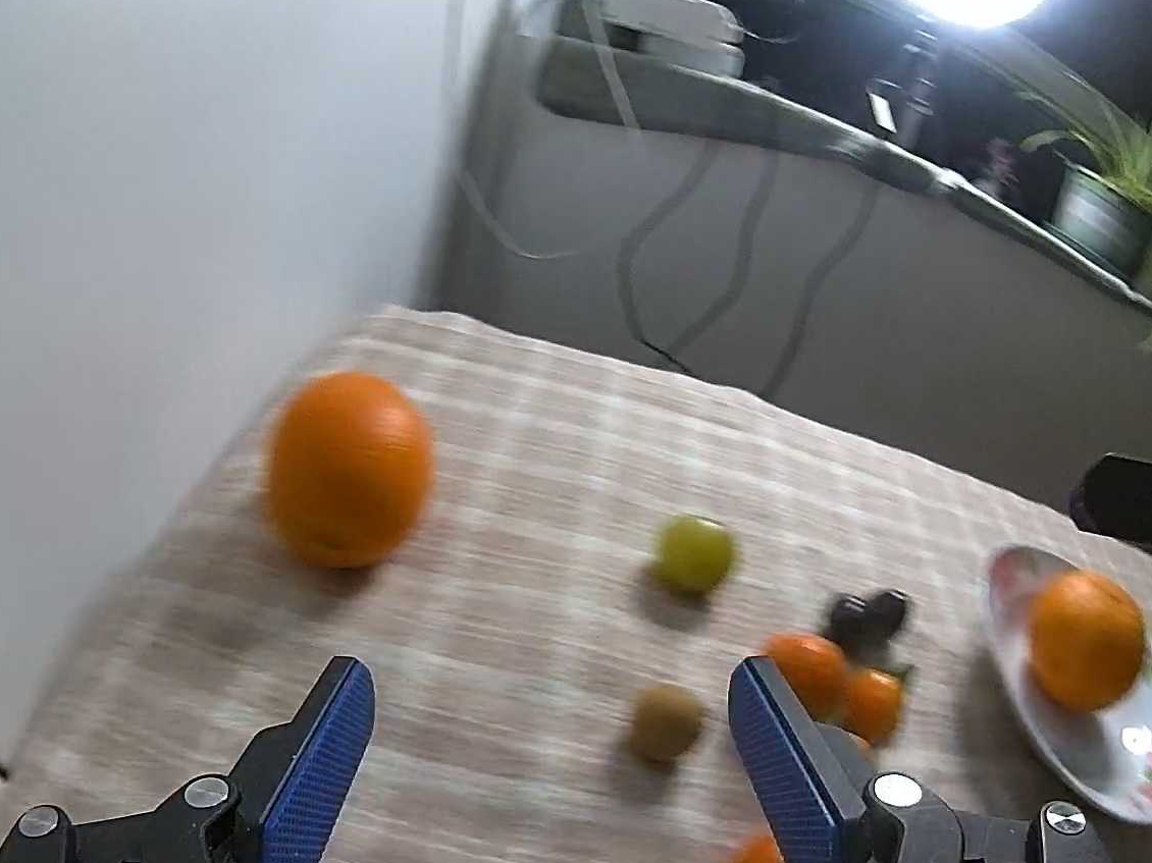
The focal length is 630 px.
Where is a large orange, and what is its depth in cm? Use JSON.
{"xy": [351, 452], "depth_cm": 19.7}
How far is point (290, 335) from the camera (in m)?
0.315
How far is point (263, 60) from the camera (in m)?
0.195
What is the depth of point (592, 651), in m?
0.218
